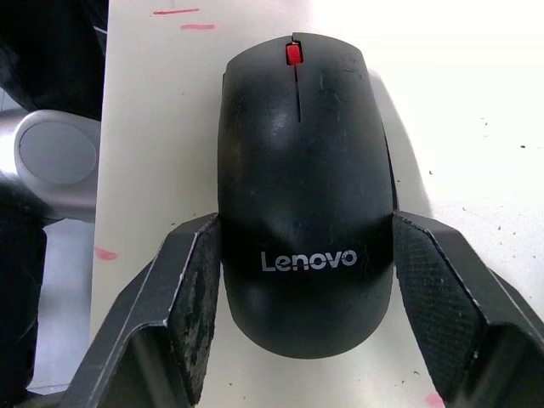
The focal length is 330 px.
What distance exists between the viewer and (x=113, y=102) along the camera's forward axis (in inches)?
5.83

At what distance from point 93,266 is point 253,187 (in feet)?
0.263

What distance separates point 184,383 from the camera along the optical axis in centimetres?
6.1

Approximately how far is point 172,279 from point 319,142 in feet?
0.182

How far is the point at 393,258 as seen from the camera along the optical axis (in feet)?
0.317

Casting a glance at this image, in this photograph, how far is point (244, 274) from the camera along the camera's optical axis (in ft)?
0.304

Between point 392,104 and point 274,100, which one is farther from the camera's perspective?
point 392,104

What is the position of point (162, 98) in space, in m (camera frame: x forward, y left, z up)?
(0.147, 0.047, 0.045)

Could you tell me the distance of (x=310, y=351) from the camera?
92 millimetres

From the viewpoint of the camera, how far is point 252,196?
0.307 ft

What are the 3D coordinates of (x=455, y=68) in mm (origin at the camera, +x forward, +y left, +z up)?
(143, -81, 58)

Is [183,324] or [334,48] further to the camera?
[334,48]

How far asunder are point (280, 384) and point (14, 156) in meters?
0.258

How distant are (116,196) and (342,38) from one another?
0.120m

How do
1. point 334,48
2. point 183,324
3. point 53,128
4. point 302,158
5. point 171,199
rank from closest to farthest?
1. point 183,324
2. point 302,158
3. point 334,48
4. point 171,199
5. point 53,128

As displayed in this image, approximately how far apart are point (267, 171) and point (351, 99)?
3.8cm

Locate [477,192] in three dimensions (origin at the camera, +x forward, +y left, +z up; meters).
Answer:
(0.129, -0.081, 0.003)

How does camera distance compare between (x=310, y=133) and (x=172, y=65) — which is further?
(x=172, y=65)

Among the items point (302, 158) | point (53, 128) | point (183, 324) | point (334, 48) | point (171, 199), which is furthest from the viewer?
point (53, 128)

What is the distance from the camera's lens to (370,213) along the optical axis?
93 mm

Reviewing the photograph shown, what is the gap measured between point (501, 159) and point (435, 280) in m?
0.093

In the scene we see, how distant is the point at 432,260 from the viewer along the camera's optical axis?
7.0 cm

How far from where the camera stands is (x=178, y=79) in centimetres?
14.8
